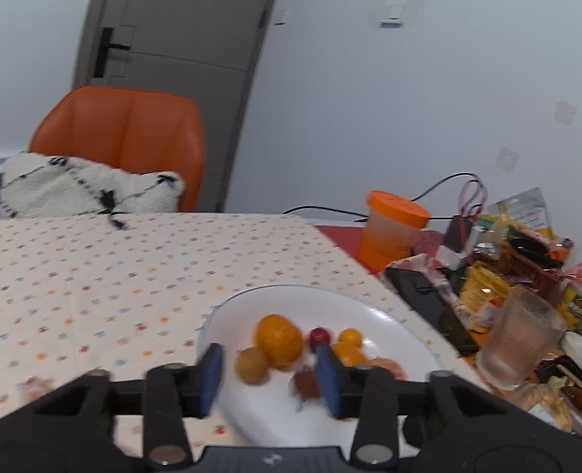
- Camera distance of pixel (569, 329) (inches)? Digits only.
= 21.0
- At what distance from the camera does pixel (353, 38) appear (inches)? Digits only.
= 45.1
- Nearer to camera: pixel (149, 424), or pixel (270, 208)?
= pixel (149, 424)
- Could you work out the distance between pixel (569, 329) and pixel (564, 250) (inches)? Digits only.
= 6.9
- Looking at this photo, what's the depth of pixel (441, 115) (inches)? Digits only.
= 35.4
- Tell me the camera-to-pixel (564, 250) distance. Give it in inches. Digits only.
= 23.9
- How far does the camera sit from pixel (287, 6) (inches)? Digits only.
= 57.2
